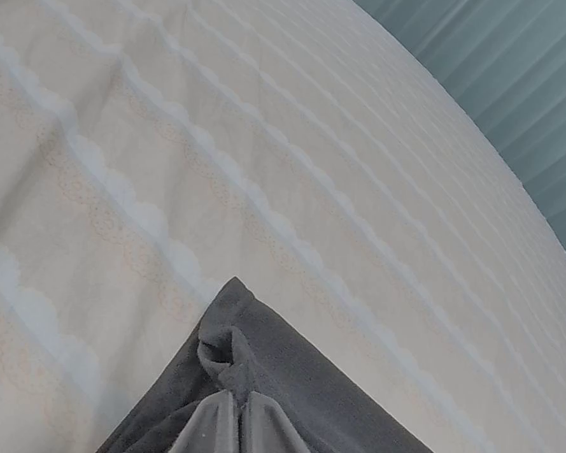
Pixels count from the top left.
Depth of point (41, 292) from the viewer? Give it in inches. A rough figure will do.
5 in
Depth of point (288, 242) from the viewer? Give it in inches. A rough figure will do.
9 in
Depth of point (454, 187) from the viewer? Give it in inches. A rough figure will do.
20 in
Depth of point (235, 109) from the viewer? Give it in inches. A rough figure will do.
11 in
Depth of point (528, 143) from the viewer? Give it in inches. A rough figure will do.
49 in
